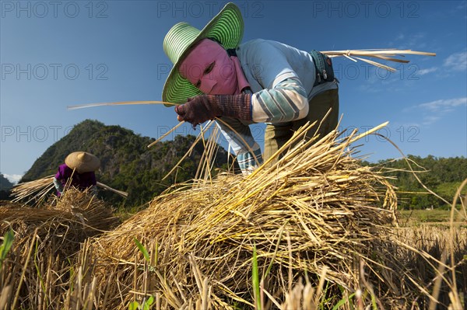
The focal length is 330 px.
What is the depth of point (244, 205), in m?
0.895
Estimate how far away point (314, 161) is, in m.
0.894
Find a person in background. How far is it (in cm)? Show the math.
Pixel: (77, 172)
Endpoints: (55, 186), (98, 158)
Apparent size = √((98 − 55)² + (186 − 158)²) = 51 px
Physical size ≈ 51.0 cm
Depth = focal length × physical size / apparent size = 330 × 51.0 / 51 = 330.0 cm
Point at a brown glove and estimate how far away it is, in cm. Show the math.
Pixel: (215, 108)
Endpoints: (175, 111), (251, 105)
Apparent size = √((251 − 175)² + (111 − 105)²) = 76 px
Physical size ≈ 26.0 cm
Depth = focal length × physical size / apparent size = 330 × 26.0 / 76 = 112.9 cm
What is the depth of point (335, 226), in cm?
84.2
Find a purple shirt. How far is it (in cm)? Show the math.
Pixel: (76, 177)
Endpoints: (57, 172), (96, 182)
Apparent size = √((96 − 57)² + (182 − 172)²) = 40 px
Physical size ≈ 39.5 cm
Depth = focal length × physical size / apparent size = 330 × 39.5 / 40 = 325.9 cm
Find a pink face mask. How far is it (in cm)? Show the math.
Pixel: (210, 68)
Endpoints: (191, 50), (234, 92)
Apparent size = √((234 − 191)² + (92 − 50)²) = 60 px
Physical size ≈ 23.0 cm
Depth = focal length × physical size / apparent size = 330 × 23.0 / 60 = 126.5 cm
